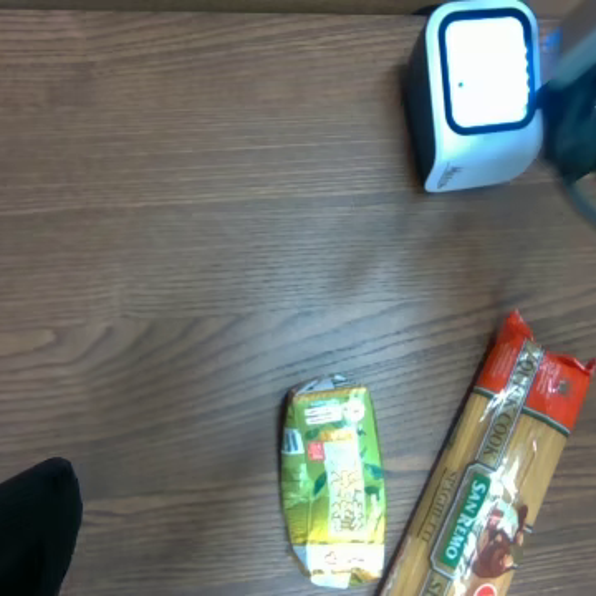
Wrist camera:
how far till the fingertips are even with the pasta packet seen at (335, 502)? I'd say 19.9 cm.
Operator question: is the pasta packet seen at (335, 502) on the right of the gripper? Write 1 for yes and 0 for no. 0
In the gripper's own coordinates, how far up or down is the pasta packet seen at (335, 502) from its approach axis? The pasta packet seen at (335, 502) is 21.5 cm down.
